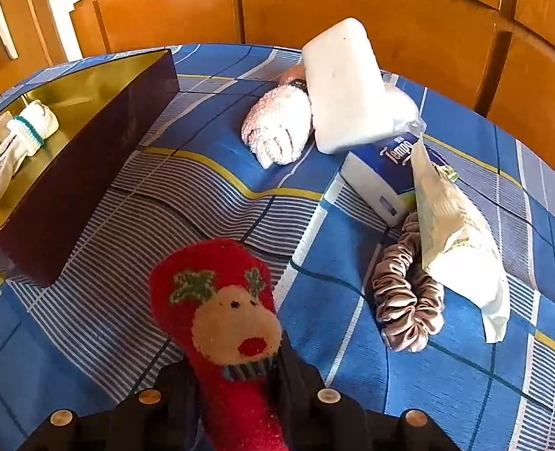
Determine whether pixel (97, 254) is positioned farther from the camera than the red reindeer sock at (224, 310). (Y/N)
Y.

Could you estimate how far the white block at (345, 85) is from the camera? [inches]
Around 6.9 in.

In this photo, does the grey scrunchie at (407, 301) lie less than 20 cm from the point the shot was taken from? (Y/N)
Y.

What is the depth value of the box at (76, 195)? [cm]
Around 15.1 cm.

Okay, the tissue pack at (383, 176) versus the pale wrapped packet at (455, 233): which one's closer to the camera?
The pale wrapped packet.

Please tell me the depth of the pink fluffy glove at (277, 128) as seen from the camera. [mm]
Around 188 mm.

